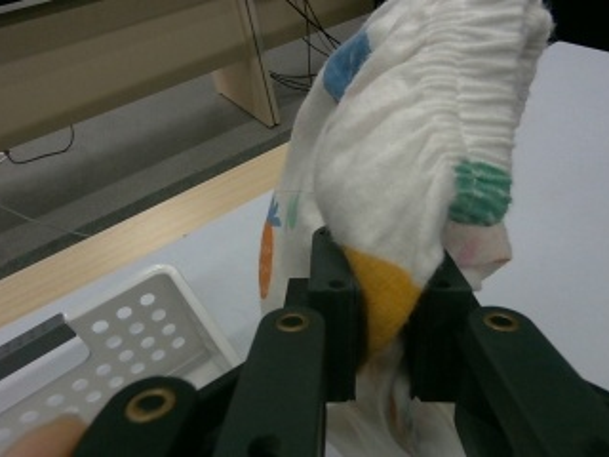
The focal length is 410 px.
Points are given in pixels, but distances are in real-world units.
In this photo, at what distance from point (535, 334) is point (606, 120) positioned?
51.3cm

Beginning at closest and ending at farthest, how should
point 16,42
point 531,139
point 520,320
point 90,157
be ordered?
point 520,320 → point 531,139 → point 16,42 → point 90,157

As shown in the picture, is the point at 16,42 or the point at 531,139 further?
the point at 16,42

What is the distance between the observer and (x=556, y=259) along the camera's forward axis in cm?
31.8

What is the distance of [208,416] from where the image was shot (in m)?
0.066

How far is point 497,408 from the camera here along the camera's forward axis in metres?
0.057

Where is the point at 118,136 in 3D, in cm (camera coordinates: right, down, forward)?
(-94.3, -47.3, 218.8)

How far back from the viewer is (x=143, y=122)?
2.255 meters

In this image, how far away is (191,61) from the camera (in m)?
1.811

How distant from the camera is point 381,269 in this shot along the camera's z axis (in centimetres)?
8.1

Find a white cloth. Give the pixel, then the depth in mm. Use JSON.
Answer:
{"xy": [408, 143], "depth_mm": 79}

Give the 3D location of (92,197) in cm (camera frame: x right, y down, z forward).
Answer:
(-89.2, -13.3, 181.6)

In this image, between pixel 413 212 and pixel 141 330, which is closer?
pixel 413 212

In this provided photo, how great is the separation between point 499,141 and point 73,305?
0.395 metres

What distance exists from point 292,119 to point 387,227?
198.4cm

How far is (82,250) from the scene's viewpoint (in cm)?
45.8

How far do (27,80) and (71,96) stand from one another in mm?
144

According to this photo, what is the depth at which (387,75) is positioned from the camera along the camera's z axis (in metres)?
0.086
